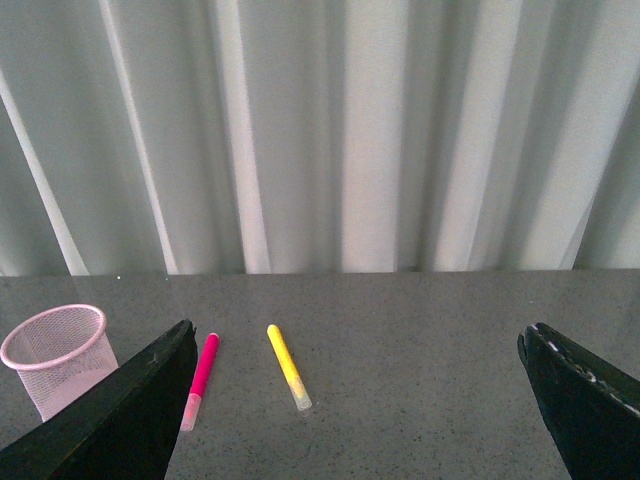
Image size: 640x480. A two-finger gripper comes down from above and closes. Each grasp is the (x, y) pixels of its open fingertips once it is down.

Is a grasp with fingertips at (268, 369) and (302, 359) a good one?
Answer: Yes

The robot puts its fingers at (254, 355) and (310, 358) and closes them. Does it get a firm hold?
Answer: Yes

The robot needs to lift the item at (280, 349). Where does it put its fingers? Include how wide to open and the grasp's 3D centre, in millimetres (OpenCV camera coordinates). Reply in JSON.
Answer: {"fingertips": [[270, 368], [299, 359]], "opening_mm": 36, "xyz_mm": [-42, 142, 475]}

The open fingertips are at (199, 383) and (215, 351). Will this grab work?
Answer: No

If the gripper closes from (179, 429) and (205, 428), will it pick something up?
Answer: No

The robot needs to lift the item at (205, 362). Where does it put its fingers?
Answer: [[192, 373], [219, 373]]

